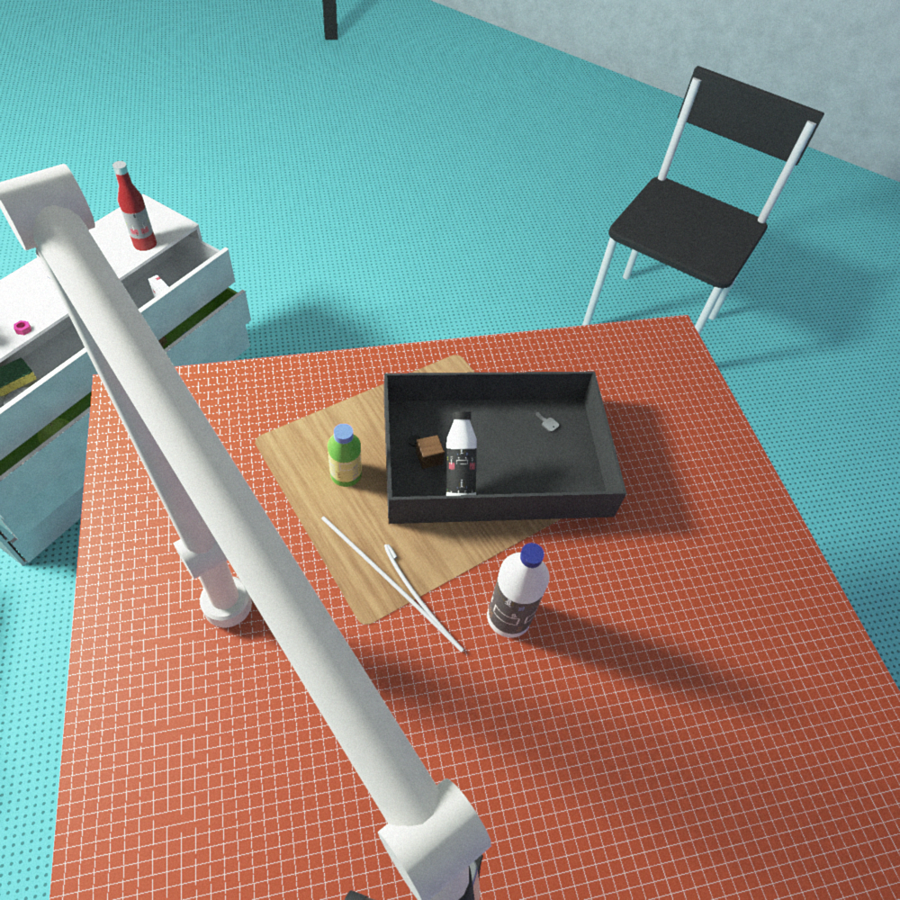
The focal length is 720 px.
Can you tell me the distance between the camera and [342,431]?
112.7 cm

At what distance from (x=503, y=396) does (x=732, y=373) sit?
1676mm

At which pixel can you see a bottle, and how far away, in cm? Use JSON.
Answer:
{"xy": [345, 456], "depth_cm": 114.1}

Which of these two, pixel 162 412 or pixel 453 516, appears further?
pixel 453 516

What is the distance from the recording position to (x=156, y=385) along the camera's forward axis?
1.764 feet

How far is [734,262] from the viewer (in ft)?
7.72

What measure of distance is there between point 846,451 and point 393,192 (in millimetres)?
2099

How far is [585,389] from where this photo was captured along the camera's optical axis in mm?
1337

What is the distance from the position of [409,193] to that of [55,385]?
6.428ft

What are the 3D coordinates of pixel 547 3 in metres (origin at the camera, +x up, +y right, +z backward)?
(2.429, 0.531, -3.923)

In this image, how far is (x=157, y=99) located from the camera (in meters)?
3.45

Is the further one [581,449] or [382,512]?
[581,449]

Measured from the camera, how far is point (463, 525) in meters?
1.19

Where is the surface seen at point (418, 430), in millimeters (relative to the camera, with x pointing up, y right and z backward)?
(34, -55, -1286)

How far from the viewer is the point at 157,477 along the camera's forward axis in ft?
2.62

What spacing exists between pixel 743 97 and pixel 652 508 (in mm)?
1691

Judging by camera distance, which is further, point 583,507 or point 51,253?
point 583,507

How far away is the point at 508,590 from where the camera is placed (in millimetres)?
967
